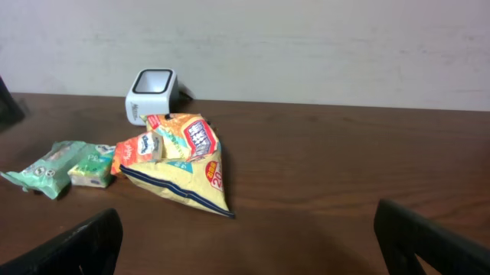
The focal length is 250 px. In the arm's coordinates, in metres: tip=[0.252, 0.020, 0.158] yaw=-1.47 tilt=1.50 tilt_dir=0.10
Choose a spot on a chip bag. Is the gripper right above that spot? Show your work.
Chip bag: pixel (182, 178)
Spot straight below the gripper: below the picture
Gap right in the picture: about -0.068 m
Gap up in the picture: about 0.154 m
Picture right, in the arm's axes = (cos(yaw), sin(yaw)) = (cos(-1.47), sin(-1.47)) = (0.101, -0.995)
Picture up, in the arm's axes = (-sin(yaw), cos(yaw)) = (0.995, 0.101)
Move = gap right * picture right + gap up * picture up = -0.068 * (0.101, -0.995) + 0.154 * (0.995, 0.101) = (0.146, 0.083) m
Goal = tip + move = (0.252, 0.020) + (0.146, 0.083) = (0.398, 0.103) m
Distance to move = sqrt(0.146^2 + 0.083^2) = 0.168 m
Lined up (within 0.02 m)? 0.168 >= 0.02, so no
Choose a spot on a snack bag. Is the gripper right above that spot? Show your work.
Snack bag: pixel (44, 178)
Spot straight below the gripper: below the picture
Gap right in the picture: about -0.264 m
Gap up in the picture: about 0.192 m
Picture right, in the arm's axes = (cos(yaw), sin(yaw)) = (cos(-1.47), sin(-1.47)) = (0.101, -0.995)
Picture up, in the arm's axes = (-sin(yaw), cos(yaw)) = (0.995, 0.101)
Move = gap right * picture right + gap up * picture up = -0.264 * (0.101, -0.995) + 0.192 * (0.995, 0.101) = (0.164, 0.282) m
Goal = tip + move = (0.252, 0.020) + (0.164, 0.282) = (0.416, 0.302) m
Distance to move = sqrt(0.164^2 + 0.282^2) = 0.326 m
Lined up (within 0.02 m)? 0.326 >= 0.02, so no
